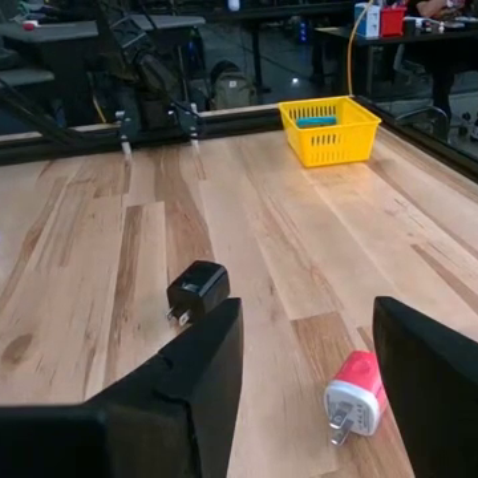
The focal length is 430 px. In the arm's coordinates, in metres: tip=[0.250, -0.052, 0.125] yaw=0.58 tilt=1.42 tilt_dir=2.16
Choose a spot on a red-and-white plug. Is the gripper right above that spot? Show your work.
Red-and-white plug: pixel (353, 397)
Where the gripper would land: below the picture
Gap right in the picture ≈ 0.022 m
Gap up in the picture ≈ 0.067 m
Picture right, in the arm's axes = (cos(yaw), sin(yaw)) = (cos(0.58), sin(0.58)) = (0.836, 0.548)
Picture up, in the arm's axes = (-sin(yaw), cos(yaw)) = (-0.548, 0.836)
Move = gap right × picture right + gap up × picture up = 0.022 × (0.836, 0.548) + 0.067 × (-0.548, 0.836) = (-0.018, 0.068) m
New position = tip + move = (0.250, -0.052) + (-0.018, 0.068) = (0.232, 0.016) m
Length of the move = √((-0.018)² + 0.068²) = 0.070 m
Lined up (within 0.02 m)? 0.070 ≥ 0.02, so no
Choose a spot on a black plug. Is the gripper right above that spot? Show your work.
Black plug: pixel (197, 291)
Where the gripper would land: below the picture
Gap right in the picture ≈ -0.075 m
Gap up in the picture ≈ 0.165 m
Picture right, in the arm's axes = (cos(yaw), sin(yaw)) = (cos(0.58), sin(0.58)) = (0.836, 0.548)
Picture up, in the arm's axes = (-sin(yaw), cos(yaw)) = (-0.548, 0.836)
Move = gap right × picture right + gap up × picture up = -0.075 × (0.836, 0.548) + 0.165 × (-0.548, 0.836) = (-0.153, 0.097) m
New position = tip + move = (0.250, -0.052) + (-0.153, 0.097) = (0.097, 0.045) m
Length of the move = √((-0.153)² + 0.097²) = 0.181 m
Lined up (within 0.02 m)? 0.181 ≥ 0.02, so no
